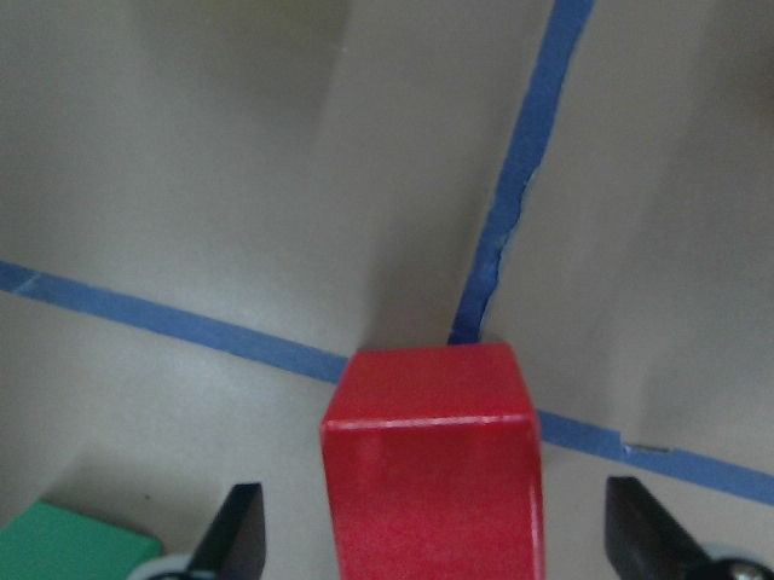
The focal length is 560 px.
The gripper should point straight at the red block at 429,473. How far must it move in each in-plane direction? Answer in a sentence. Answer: It needs 3 millimeters to the left and 20 millimeters up.
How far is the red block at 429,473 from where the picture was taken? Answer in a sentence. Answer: It's roughly 126 millimeters from the lens.
